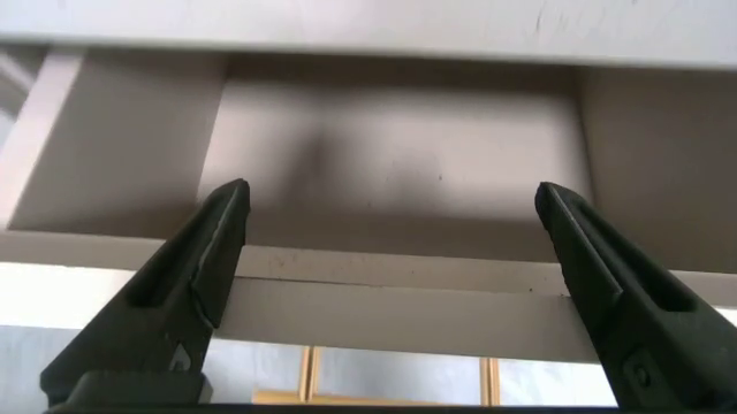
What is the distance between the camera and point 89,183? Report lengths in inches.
7.8 inches
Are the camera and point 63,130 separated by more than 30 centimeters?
no
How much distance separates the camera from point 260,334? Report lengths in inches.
5.5 inches
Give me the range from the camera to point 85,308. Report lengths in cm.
14.7 centimeters
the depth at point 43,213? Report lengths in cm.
17.0 centimeters
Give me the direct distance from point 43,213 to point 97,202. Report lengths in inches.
1.4 inches
